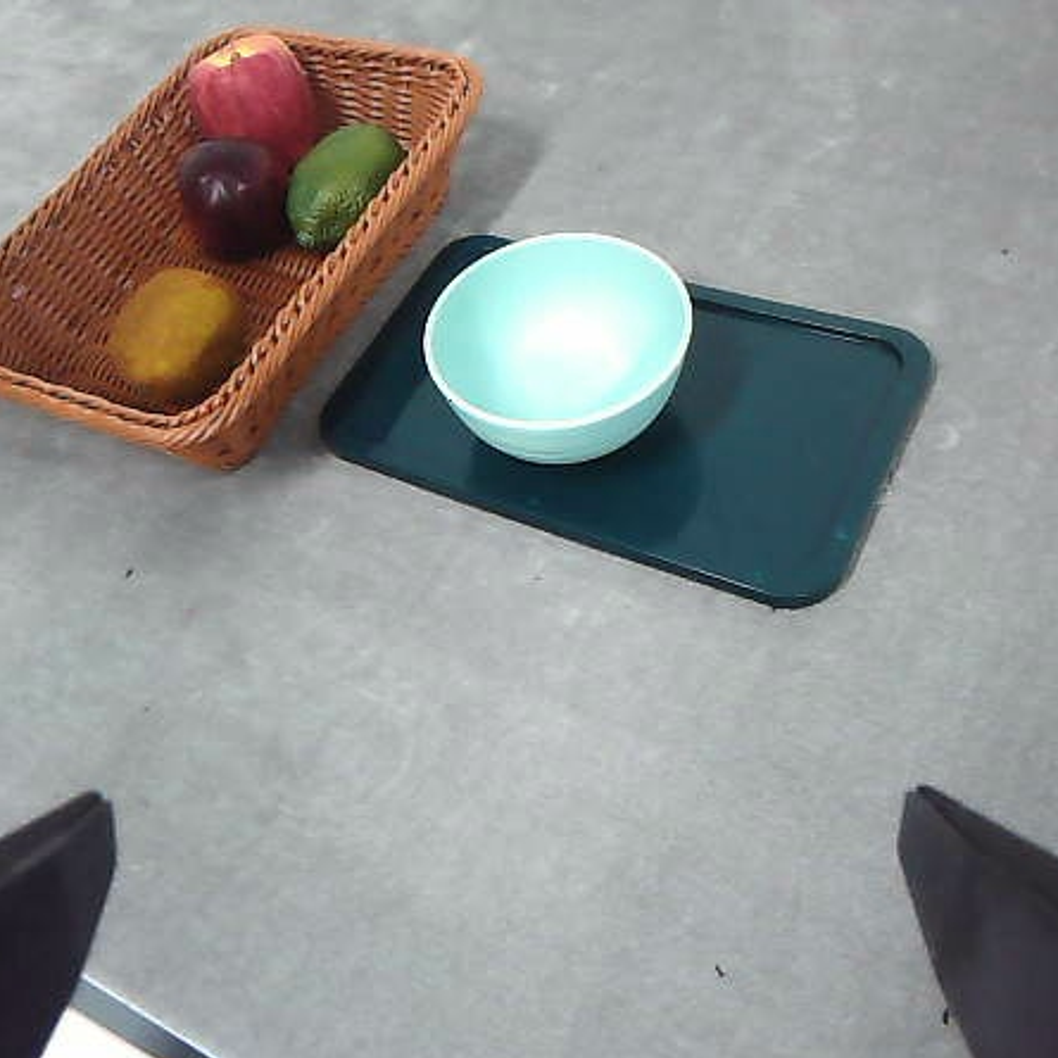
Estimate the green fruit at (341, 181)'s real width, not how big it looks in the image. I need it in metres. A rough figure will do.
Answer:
0.04
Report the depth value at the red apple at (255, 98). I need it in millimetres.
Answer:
590
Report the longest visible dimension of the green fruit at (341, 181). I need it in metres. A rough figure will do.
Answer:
0.07
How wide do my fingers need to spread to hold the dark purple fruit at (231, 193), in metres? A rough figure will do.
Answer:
0.05
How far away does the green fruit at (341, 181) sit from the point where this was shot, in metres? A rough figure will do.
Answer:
0.56
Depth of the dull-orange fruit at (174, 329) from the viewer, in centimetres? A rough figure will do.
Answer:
52
